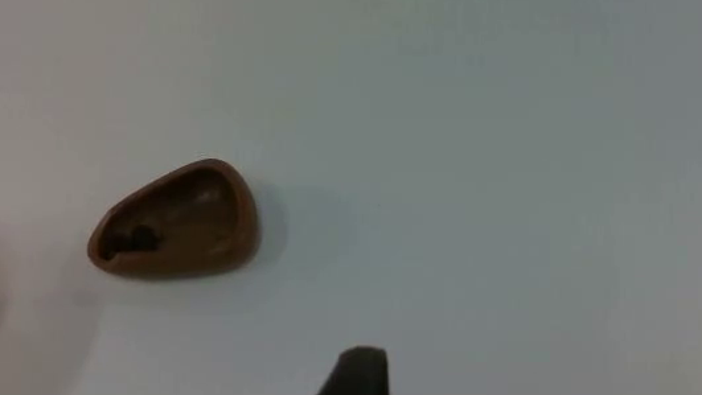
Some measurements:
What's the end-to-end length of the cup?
95 mm

